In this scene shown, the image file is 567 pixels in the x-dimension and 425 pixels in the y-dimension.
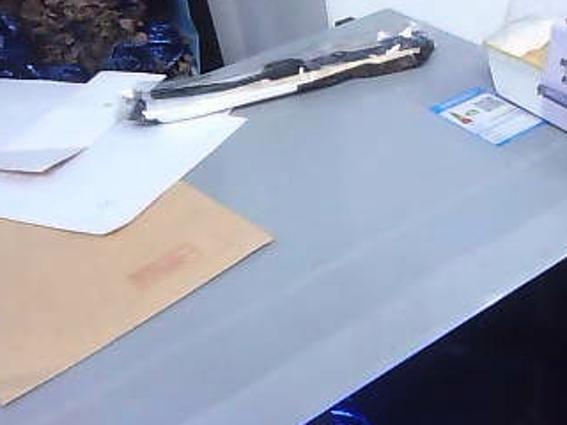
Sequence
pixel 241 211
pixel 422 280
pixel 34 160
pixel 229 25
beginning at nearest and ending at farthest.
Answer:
pixel 422 280 < pixel 241 211 < pixel 34 160 < pixel 229 25

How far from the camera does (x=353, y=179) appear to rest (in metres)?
0.456

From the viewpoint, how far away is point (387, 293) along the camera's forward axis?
0.377m

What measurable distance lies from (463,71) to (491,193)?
0.150m

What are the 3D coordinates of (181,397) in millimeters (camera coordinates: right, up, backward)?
(-41, -74, -343)

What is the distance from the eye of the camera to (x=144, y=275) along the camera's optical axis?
40.9 cm

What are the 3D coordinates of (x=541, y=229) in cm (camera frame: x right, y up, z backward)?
(13.0, -0.9, -40.0)

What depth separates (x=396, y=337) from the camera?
35.5 cm

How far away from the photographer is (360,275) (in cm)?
38.9

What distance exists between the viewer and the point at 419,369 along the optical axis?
1.174 feet

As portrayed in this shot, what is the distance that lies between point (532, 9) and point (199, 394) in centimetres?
31.7

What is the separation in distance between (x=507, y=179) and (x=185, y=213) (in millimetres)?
179

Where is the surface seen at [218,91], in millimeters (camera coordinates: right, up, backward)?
(-44, 83, -553)

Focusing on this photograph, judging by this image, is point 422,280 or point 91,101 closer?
point 422,280

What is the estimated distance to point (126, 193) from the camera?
47.1cm

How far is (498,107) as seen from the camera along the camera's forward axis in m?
0.502

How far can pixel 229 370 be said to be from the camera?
351 mm

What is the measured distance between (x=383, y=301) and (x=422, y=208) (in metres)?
0.074

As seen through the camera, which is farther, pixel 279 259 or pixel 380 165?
pixel 380 165

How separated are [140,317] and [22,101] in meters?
0.269

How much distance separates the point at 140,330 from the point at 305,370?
0.268ft

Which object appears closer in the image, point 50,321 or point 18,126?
point 50,321

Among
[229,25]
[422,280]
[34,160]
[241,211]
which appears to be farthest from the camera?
[229,25]
